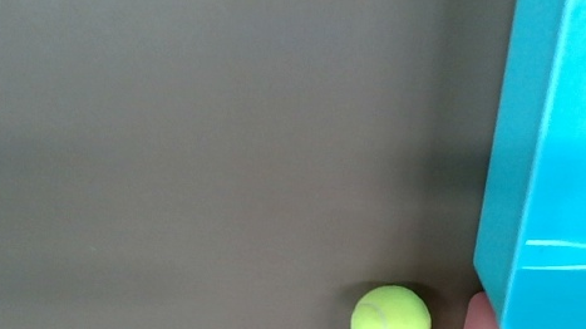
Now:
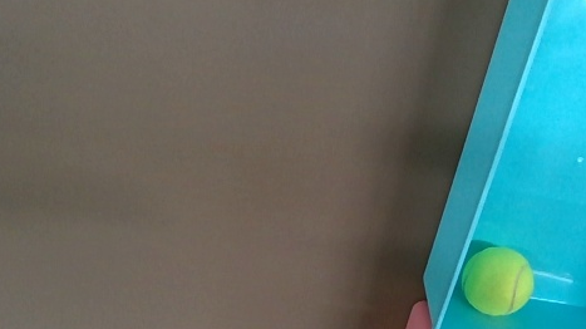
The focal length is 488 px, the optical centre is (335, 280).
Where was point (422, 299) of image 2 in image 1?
[478, 290]
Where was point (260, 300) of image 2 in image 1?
[285, 319]
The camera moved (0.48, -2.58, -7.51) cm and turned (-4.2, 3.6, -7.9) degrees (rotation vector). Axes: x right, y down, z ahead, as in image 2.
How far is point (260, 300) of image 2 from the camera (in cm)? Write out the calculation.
Same point in image 1: (285, 319)
Lens distortion: small
Without the rotation = (285, 319) rotated by (4.2, -3.6, 7.9) degrees = (252, 274)
Disparity in y = 274 - 300 = -26 px
Pixels from centre = 274 - 280 = -6 px
Depth = (focal length · move down - pixels from centre · move ahead) / disparity = (488 · (-2.58) - (-6) · (-7.51)) / (-26) = (-1259.04 - 45.06) / (-26) = -1304.1 / (-26) = 50.2 cm
